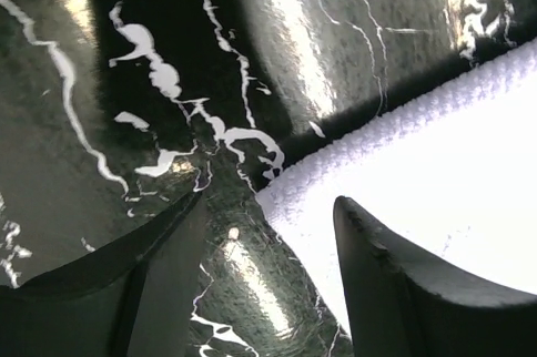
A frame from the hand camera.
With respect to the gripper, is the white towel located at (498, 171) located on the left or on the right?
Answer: right
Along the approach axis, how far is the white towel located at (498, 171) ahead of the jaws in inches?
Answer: 1.5
